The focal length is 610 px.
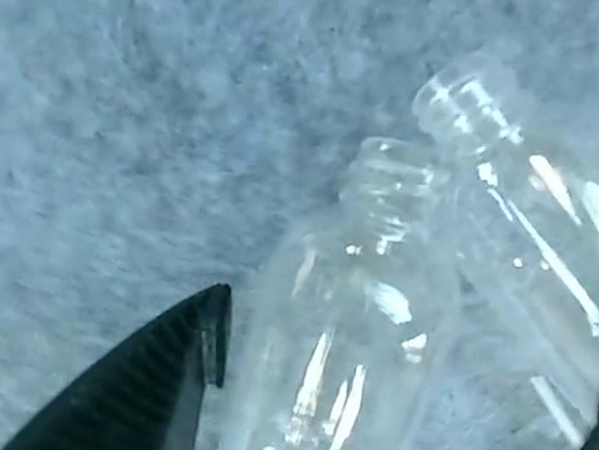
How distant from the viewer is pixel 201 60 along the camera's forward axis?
0.387ft

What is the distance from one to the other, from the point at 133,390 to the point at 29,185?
0.174ft

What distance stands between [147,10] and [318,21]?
33 millimetres

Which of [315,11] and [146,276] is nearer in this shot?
[315,11]

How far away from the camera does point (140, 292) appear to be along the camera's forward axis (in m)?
0.142

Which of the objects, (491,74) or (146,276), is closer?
(491,74)

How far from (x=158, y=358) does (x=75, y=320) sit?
4.2cm

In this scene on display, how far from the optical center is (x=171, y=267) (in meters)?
0.139

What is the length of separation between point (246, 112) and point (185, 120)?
1.3cm

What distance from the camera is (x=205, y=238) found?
136 millimetres

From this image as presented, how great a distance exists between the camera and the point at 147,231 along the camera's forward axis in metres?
0.135

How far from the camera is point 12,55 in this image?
118mm

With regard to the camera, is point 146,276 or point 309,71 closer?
point 309,71

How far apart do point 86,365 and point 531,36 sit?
12.5 cm

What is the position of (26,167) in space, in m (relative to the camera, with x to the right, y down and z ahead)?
(-0.058, -0.012, 0.128)

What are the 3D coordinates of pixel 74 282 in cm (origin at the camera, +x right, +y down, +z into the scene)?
(-5.2, 1.3, 14.1)

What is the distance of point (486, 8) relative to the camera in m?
0.113

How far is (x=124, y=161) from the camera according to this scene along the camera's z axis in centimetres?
12.8

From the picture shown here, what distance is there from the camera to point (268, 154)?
0.415 ft

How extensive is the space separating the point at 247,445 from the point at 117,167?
8.4cm

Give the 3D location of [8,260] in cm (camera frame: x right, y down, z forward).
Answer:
(-6.6, 0.8, 13.8)
